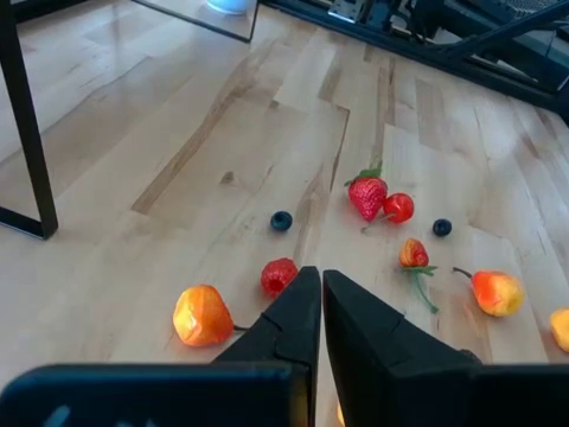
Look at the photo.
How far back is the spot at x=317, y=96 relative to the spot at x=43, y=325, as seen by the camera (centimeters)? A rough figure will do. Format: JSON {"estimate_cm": 26}
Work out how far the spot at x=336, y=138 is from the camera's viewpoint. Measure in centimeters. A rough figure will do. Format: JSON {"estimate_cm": 40}
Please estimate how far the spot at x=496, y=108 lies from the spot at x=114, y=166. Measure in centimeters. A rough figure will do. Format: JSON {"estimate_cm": 53}
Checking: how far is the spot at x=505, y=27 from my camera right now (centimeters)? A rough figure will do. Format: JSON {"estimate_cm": 67}
